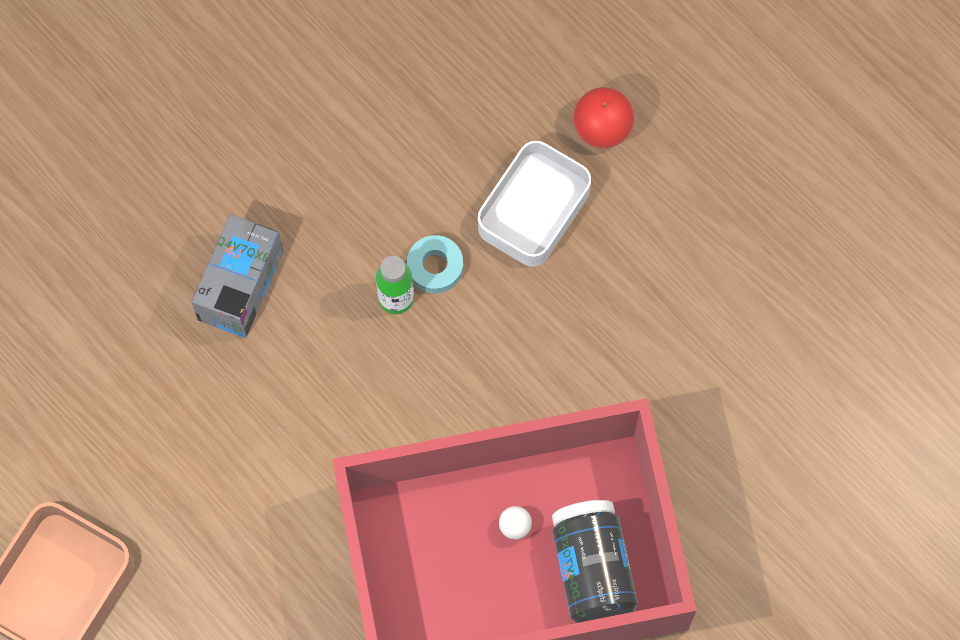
**Estimate depth: the bottle @ x=394, y=285. Reply in plain English.**
From the look of it, the bottle @ x=394, y=285 is 3.01 m from the camera.

**What depth would a depth sensor at the camera report for the ball @ x=515, y=522? Reply in plain English.**
The ball @ x=515, y=522 lies at roughly 2.97 m from the camera.

**So how far away from us is the jar @ x=593, y=561 in this picture? Reply in plain English.**
Relative to the camera, the jar @ x=593, y=561 sits at a depth of 2.91 m.

